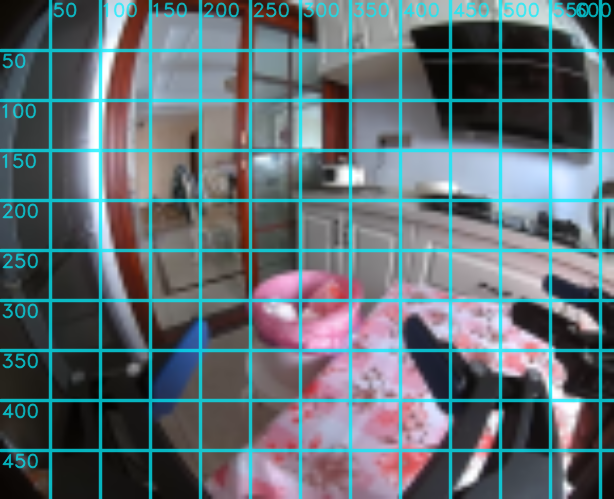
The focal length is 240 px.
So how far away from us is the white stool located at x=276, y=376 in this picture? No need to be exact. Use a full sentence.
The range from the camera to the white stool located at x=276, y=376 is 51 centimeters.
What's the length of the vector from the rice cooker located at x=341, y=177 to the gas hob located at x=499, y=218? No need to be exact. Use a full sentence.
The estimated distance from the gas hob located at x=499, y=218 to the rice cooker located at x=341, y=177 is 91 centimeters.
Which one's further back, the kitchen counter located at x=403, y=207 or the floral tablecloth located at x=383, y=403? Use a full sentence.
Between the kitchen counter located at x=403, y=207 and the floral tablecloth located at x=383, y=403, the more distant from the lens is the kitchen counter.
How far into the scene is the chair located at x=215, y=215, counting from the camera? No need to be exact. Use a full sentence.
The distance between the lens and the chair located at x=215, y=215 is 282 centimeters.
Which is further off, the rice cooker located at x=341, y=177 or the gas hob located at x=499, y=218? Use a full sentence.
Ranking the rice cooker located at x=341, y=177 and the gas hob located at x=499, y=218 by depth, the farther comes out as the rice cooker.
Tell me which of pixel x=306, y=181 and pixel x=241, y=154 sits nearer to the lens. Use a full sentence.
Comparing pixel x=306, y=181 with pixel x=241, y=154, the nearer to the camera is pixel x=241, y=154.
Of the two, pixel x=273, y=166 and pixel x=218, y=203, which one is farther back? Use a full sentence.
Of pixel x=273, y=166 and pixel x=218, y=203, the more distant from the viewpoint is pixel x=218, y=203.
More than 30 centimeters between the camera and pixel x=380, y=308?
Yes.
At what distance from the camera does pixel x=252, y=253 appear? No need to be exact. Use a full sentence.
Seen from the camera, pixel x=252, y=253 lies at a depth of 144 centimeters.
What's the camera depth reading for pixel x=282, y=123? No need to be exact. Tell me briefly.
Pixel x=282, y=123 lies at roughly 139 centimeters from the camera.
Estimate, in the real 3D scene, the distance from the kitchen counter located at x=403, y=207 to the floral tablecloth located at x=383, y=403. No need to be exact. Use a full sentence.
The kitchen counter located at x=403, y=207 and the floral tablecloth located at x=383, y=403 sit about 73 centimeters from each other.
